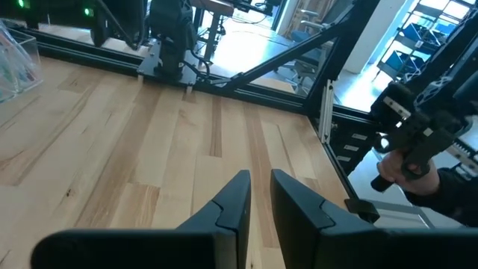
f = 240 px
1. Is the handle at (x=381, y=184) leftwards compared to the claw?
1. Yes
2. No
2.
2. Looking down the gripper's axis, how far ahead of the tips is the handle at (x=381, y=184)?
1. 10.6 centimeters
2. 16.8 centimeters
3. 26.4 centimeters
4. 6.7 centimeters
3.
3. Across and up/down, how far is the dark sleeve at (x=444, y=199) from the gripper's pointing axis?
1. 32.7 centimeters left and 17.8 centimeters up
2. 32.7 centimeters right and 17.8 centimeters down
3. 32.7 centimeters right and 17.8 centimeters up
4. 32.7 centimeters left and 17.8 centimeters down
2.
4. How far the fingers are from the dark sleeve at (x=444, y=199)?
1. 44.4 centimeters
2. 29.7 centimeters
1.
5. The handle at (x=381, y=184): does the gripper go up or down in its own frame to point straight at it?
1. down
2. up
1.
